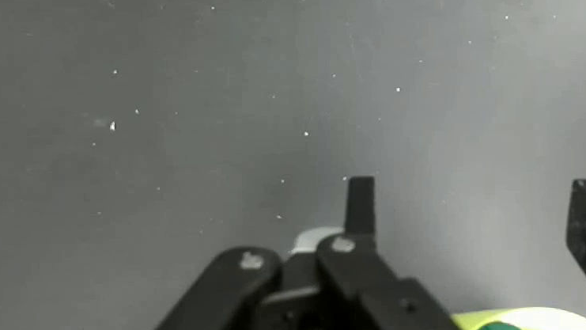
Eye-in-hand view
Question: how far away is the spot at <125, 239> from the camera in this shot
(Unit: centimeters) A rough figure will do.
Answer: 29

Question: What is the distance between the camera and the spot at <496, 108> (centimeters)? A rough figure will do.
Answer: 31

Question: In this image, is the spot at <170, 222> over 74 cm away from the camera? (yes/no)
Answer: no

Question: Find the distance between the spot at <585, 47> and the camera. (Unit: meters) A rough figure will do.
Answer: 0.32

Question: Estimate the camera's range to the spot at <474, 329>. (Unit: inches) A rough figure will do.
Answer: 11

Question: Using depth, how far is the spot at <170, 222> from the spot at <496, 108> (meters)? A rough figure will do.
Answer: 0.18

